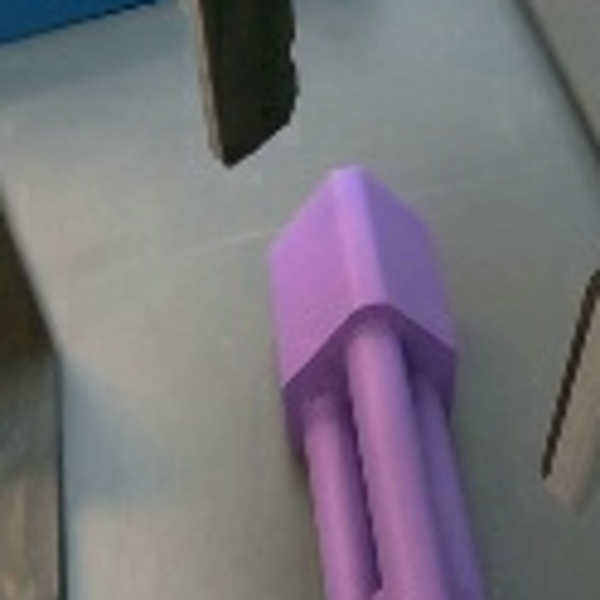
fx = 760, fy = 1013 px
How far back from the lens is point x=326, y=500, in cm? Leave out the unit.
20.7

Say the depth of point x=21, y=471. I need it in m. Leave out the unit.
0.233

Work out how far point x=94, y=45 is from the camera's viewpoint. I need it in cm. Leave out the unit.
36.0

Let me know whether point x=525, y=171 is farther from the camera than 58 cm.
Nope.

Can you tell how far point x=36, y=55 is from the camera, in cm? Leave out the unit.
35.9

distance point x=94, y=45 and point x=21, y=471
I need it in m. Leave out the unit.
0.178

